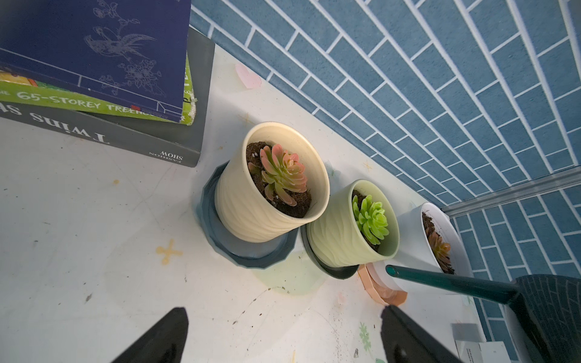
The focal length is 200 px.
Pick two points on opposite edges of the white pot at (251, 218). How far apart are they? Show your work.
True size ≈ 12.7 cm
Edges: (242, 239), (306, 139)
Size in pixels = √((306 − 242)² + (239 − 139)²) = 119 px
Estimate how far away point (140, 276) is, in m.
0.19
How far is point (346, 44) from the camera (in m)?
0.35
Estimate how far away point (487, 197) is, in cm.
62.1
